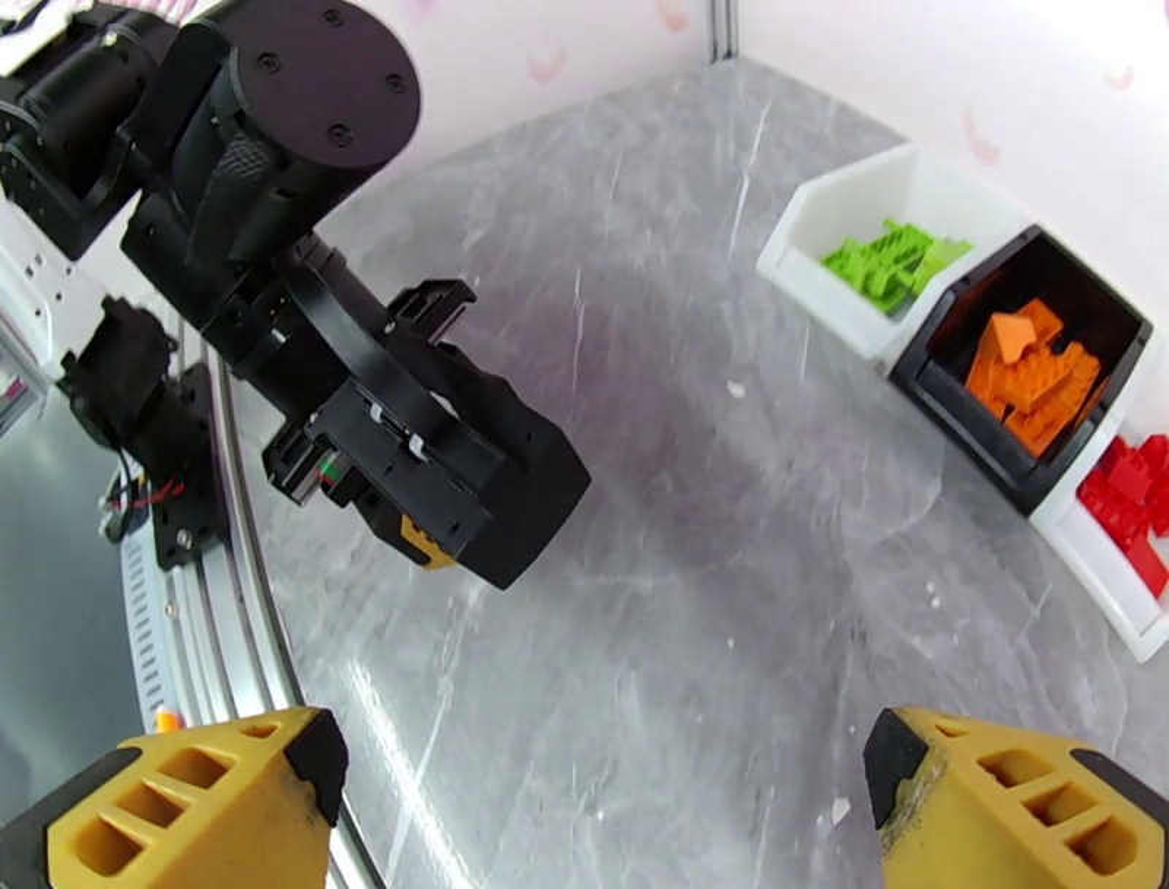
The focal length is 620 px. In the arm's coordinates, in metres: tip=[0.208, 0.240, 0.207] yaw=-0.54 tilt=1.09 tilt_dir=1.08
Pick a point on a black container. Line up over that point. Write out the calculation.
Black container: pixel (1032, 266)
Spot straight below the gripper: (647, 796)
Offset right in the picture ≈ 0.301 m
Offset up in the picture ≈ 0.292 m
Picture right, in the arm's axes = (cos(yaw), sin(yaw)) = (cos(-0.54), sin(-0.54)) = (0.858, -0.514)
Picture up, in the arm's axes = (-sin(yaw), cos(yaw)) = (0.514, 0.858)
Move = offset right × picture right + offset up × picture up = 0.301 × (0.858, -0.514) + 0.292 × (0.514, 0.858) = (0.408, 0.096) m
New position = tip + move = (0.208, 0.240) + (0.408, 0.096) = (0.616, 0.336) m
Length of the move = √(0.408² + 0.096²) = 0.419 m
Lined up before moving (within 0.02 m)? 0.419 ≥ 0.02, so no
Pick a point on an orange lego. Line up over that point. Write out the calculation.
Orange lego: pixel (1013, 331)
Spot straight below the gripper: (647, 796)
Offset right in the picture ≈ 0.247 m
Offset up in the picture ≈ 0.228 m
Picture right, in the arm's axes = (cos(yaw), sin(yaw)) = (cos(-0.54), sin(-0.54)) = (0.858, -0.514)
Picture up, in the arm's axes = (-sin(yaw), cos(yaw)) = (0.514, 0.858)
Move = offset right × picture right + offset up × picture up = 0.247 × (0.858, -0.514) + 0.228 × (0.514, 0.858) = (0.329, 0.069) m
New position = tip + move = (0.208, 0.240) + (0.329, 0.069) = (0.537, 0.309) m
Length of the move = √(0.329² + 0.069²) = 0.336 m
Lined up before moving (within 0.02 m)? 0.336 ≥ 0.02, so no
